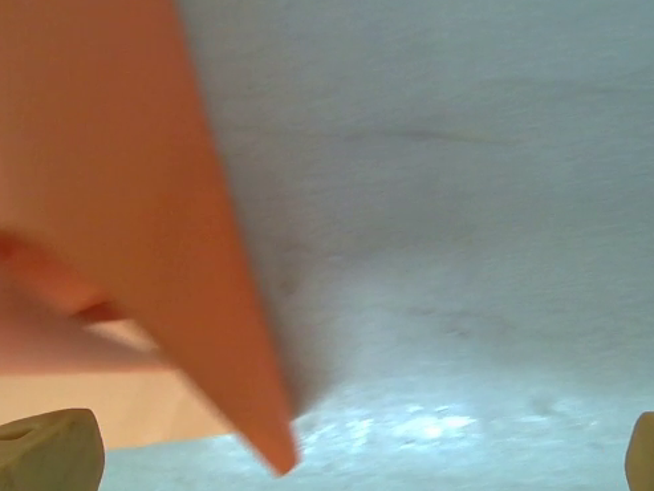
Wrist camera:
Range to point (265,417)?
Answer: 12.7 cm
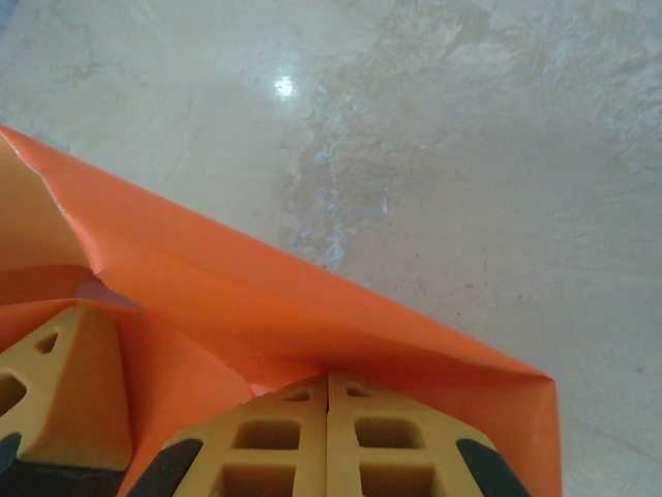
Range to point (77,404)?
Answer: 8.9 cm
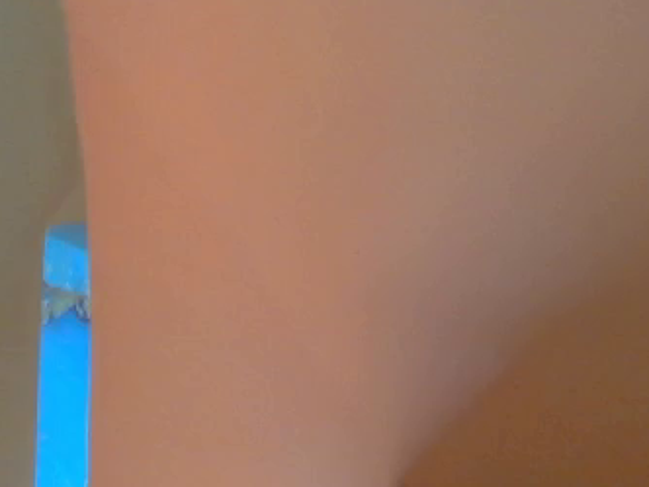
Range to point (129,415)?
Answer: 13.6 cm
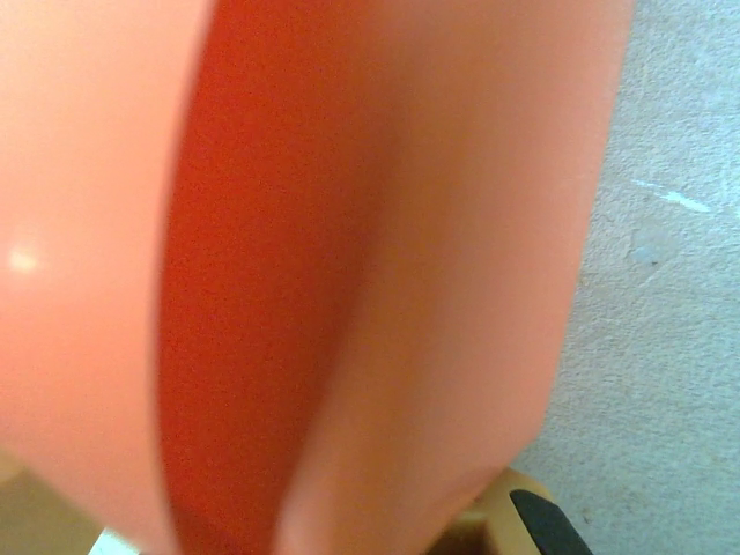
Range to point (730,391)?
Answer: 7.0 cm
